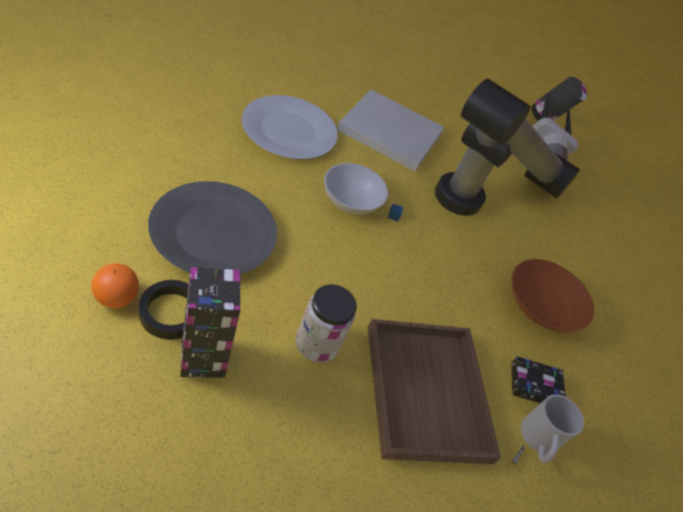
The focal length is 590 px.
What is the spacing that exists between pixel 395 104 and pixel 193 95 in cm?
50.1

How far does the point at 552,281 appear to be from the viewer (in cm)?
124.1

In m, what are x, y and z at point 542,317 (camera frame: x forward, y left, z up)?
(1.188, -0.398, -0.122)

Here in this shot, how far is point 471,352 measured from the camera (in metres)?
1.063

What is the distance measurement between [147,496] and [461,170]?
869 mm

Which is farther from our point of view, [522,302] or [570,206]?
[570,206]

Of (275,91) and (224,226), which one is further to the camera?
(275,91)

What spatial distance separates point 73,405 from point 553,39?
6.205ft

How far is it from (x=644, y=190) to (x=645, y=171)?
0.297 feet

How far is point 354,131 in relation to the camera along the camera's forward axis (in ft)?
4.552

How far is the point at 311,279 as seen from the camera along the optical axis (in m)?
1.104

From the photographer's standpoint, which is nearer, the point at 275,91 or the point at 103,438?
the point at 103,438

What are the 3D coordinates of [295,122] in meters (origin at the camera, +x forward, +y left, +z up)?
(1.380, 0.107, 0.314)

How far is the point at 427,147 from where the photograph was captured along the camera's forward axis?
141.2 cm

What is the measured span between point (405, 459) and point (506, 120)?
1.971 feet

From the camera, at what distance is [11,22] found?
135.5 cm

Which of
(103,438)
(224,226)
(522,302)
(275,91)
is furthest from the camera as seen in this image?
(275,91)

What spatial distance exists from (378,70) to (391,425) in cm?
102.8

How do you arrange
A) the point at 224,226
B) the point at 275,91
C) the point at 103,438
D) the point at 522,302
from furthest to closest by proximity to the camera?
the point at 275,91, the point at 522,302, the point at 224,226, the point at 103,438

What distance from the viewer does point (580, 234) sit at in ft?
4.565

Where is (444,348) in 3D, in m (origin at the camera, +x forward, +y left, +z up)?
(1.079, -0.185, -0.167)

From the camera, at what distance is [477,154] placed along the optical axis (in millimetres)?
1229

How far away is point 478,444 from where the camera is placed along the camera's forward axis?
97.6 cm
